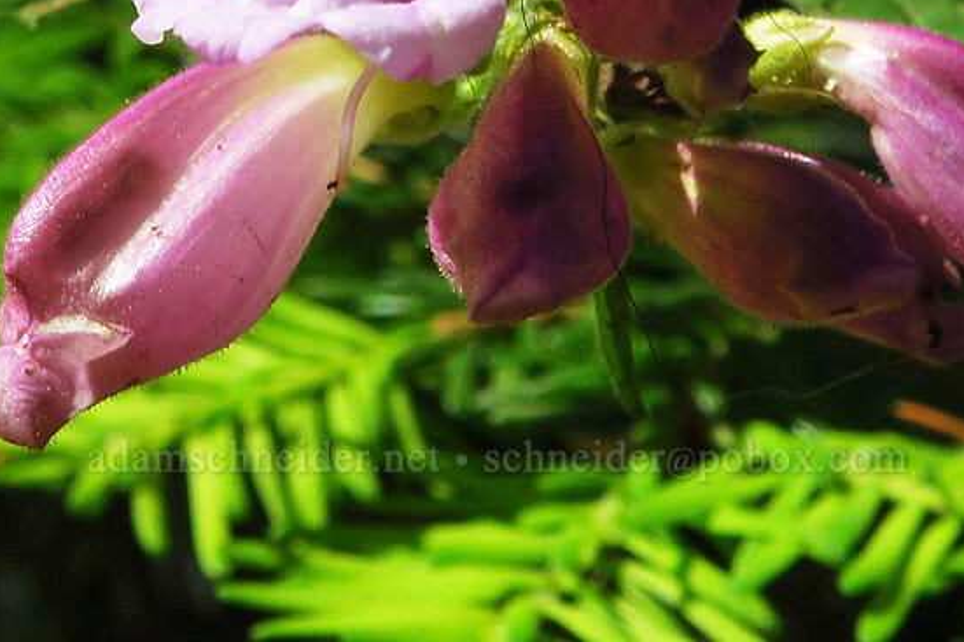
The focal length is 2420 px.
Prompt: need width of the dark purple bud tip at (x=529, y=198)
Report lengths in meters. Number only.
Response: 0.011

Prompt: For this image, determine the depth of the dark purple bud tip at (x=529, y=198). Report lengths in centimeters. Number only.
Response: 13.6

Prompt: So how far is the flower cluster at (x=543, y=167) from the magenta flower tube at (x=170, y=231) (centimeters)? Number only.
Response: 2.2

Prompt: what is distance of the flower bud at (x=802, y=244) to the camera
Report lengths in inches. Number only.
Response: 5.6

